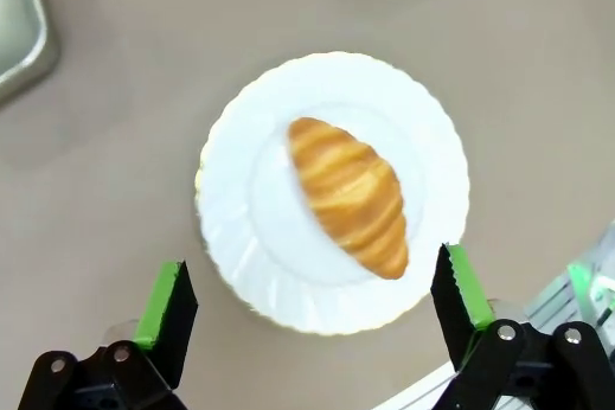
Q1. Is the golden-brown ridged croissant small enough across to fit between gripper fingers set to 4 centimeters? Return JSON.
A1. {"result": false}

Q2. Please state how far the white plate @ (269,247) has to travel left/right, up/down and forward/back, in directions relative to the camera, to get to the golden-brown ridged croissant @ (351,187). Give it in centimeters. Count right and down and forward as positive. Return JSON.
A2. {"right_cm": 5.8, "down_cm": -4.8, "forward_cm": -2.7}

